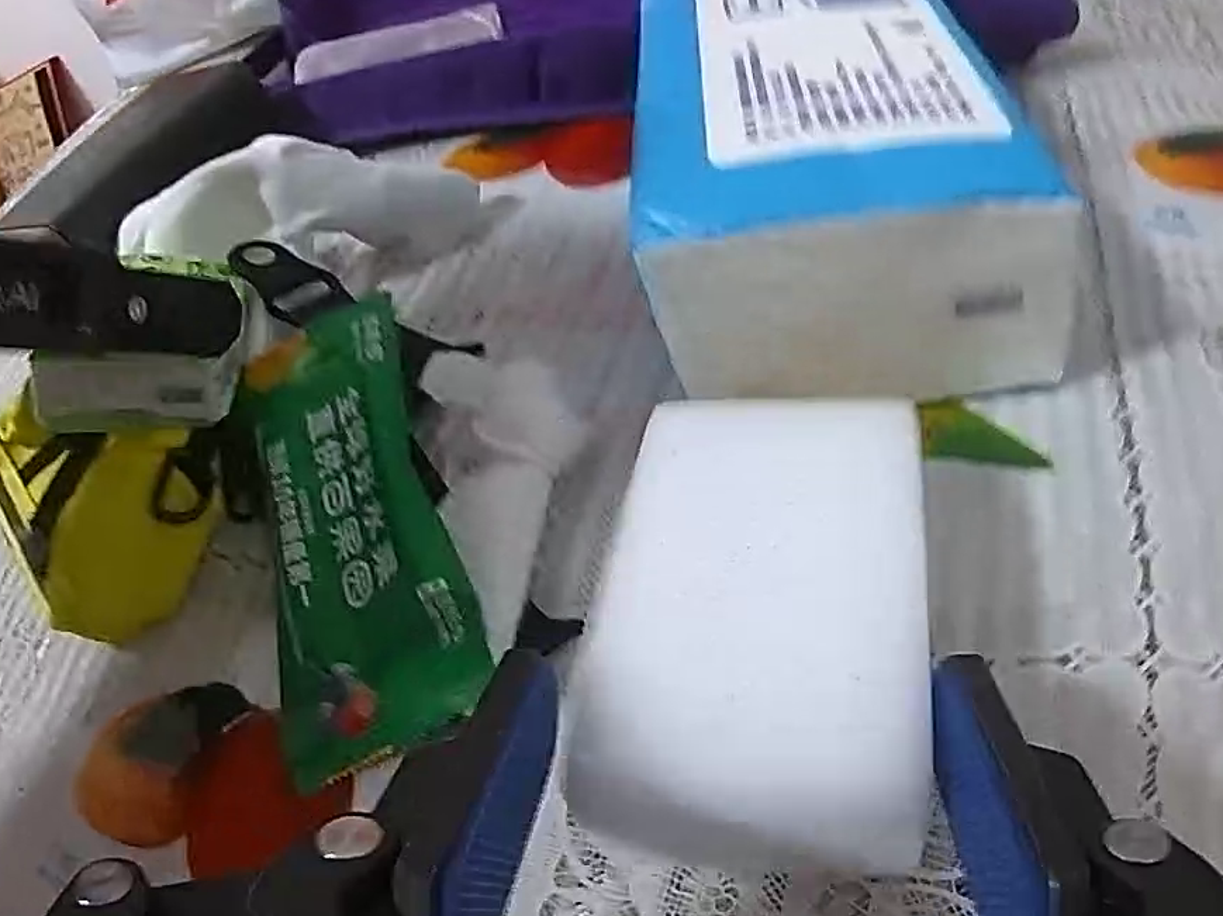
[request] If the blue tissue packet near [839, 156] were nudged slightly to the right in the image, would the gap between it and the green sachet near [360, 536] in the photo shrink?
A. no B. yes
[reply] A
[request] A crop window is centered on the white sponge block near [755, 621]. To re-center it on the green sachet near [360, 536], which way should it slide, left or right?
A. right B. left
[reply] B
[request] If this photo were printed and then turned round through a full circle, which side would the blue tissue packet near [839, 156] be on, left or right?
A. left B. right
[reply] B
